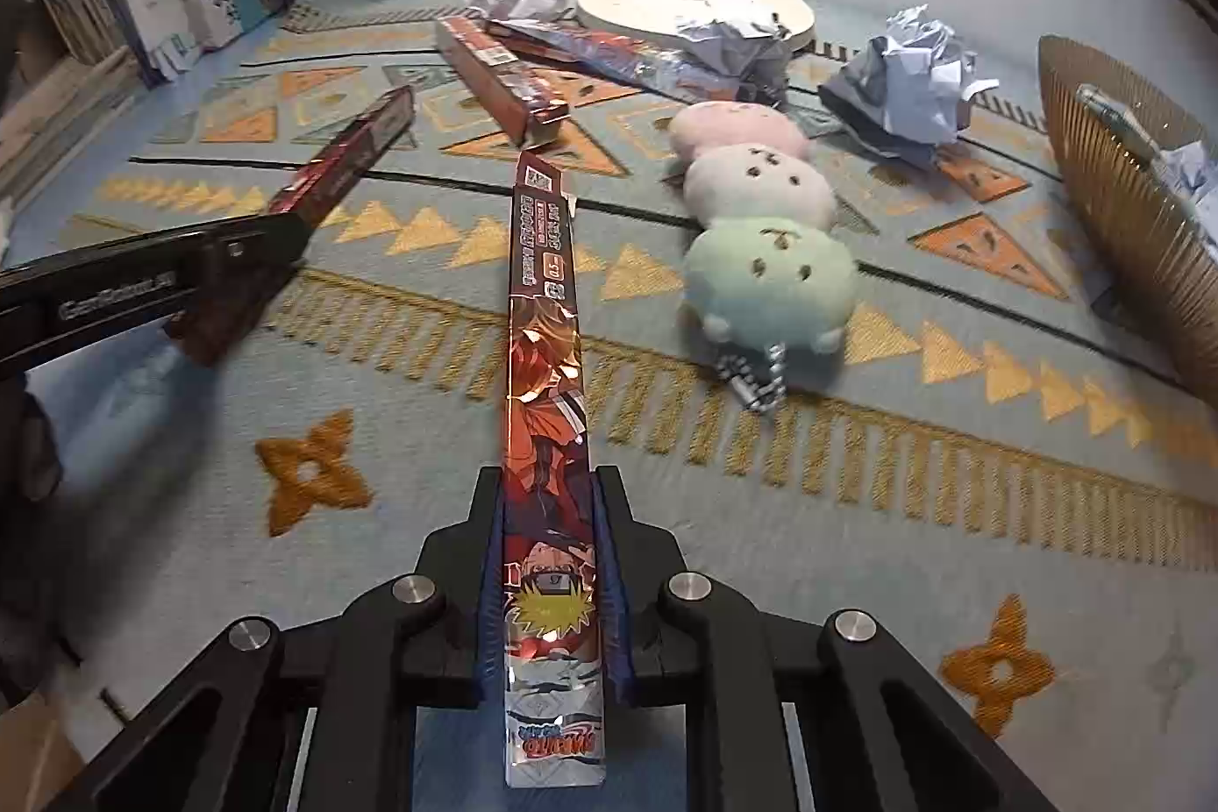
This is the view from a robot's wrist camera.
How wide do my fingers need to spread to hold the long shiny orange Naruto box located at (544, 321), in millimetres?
approx. 19 millimetres
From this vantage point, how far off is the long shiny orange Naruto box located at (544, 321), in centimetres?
approx. 13.9 centimetres
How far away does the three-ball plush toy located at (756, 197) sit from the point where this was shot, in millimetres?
approx. 146 millimetres
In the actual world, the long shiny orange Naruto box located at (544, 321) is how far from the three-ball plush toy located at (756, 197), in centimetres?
approx. 7.3 centimetres
